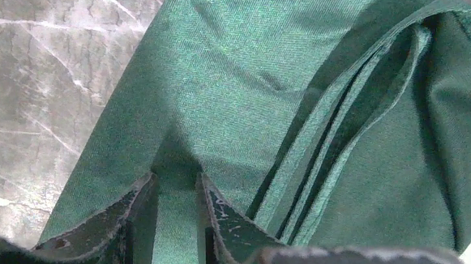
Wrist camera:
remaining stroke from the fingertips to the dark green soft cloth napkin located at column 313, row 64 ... 3.4 centimeters.
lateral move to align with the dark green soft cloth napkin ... Right: 5.6 centimeters.
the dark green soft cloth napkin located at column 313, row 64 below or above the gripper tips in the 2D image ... Above.
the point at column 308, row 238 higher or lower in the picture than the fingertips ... Lower.
